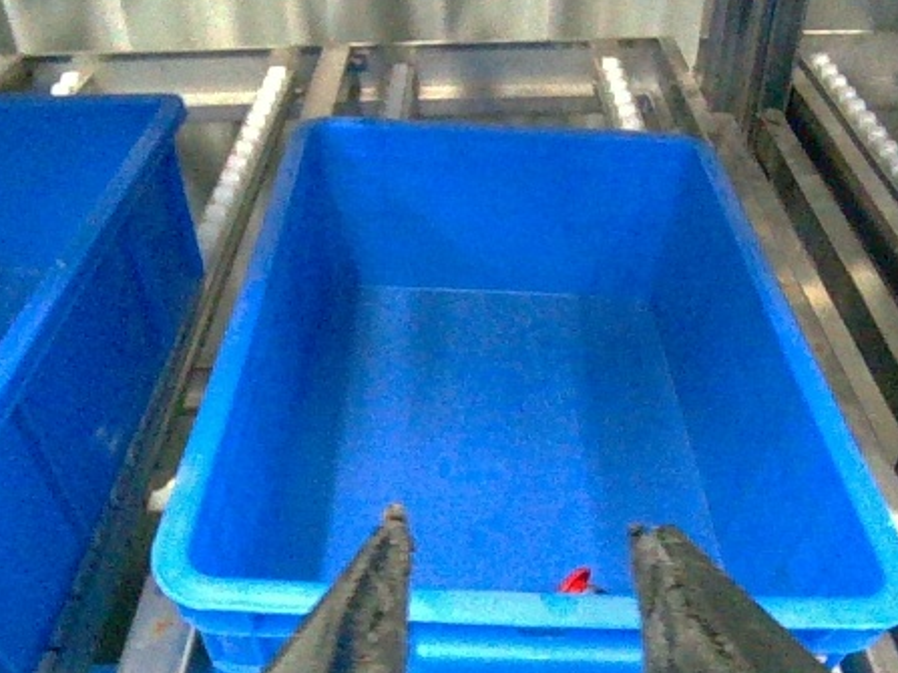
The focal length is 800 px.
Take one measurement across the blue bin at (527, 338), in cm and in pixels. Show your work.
Real size: about 33.7 cm
Edge pixels: (198, 420), (857, 452)
Size in pixels = sqrt((857 - 198)^2 + (452 - 420)^2) = 660 px
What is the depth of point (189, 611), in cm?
34.0
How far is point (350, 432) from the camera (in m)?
0.621
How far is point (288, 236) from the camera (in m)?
0.574
